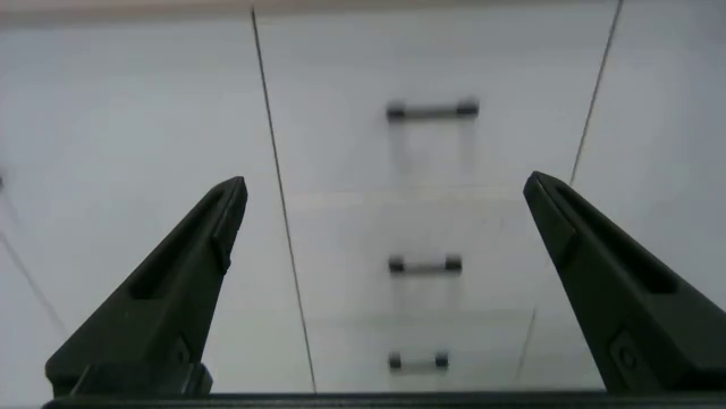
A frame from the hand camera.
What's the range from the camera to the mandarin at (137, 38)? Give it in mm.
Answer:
Mandarin not found
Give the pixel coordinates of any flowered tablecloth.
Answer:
Not in the image
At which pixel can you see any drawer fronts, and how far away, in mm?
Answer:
(431, 110), 415 millimetres
